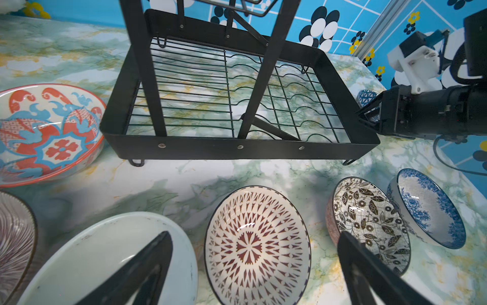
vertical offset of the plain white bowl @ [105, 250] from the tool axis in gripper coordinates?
down by 81 mm
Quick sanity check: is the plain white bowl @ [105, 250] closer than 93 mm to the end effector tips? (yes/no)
no
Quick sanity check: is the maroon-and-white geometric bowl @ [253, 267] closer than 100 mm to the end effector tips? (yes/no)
no
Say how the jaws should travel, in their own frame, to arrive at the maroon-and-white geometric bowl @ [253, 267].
right by 2 mm, down by 136 mm and forward by 62 mm
